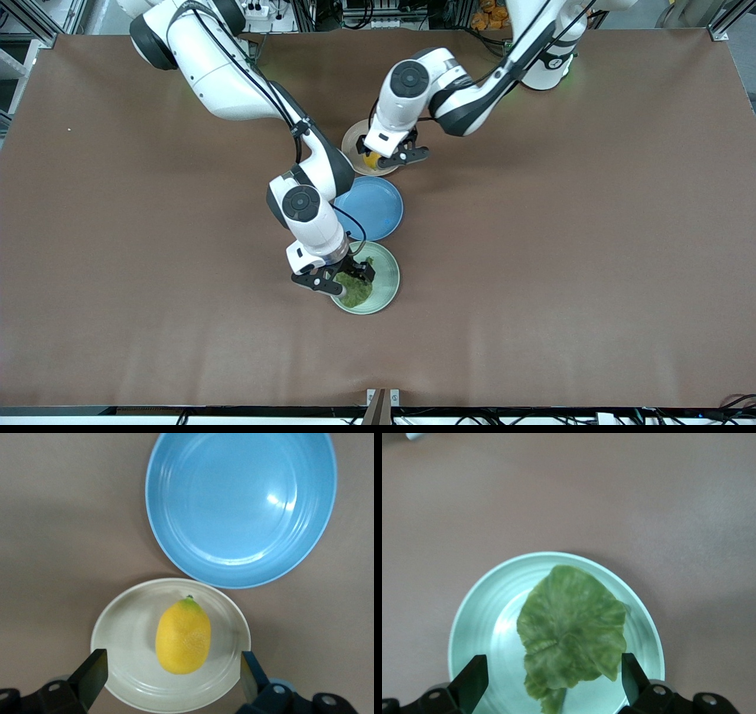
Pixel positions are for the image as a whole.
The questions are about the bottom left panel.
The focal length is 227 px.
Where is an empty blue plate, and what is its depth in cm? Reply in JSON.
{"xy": [242, 504], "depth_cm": 25.1}
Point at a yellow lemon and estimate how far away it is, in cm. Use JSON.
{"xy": [183, 635], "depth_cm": 23.5}
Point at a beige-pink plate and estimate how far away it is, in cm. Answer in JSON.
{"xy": [125, 629], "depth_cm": 28.2}
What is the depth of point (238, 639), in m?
0.29
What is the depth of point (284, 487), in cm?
24.9
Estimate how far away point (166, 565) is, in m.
0.27
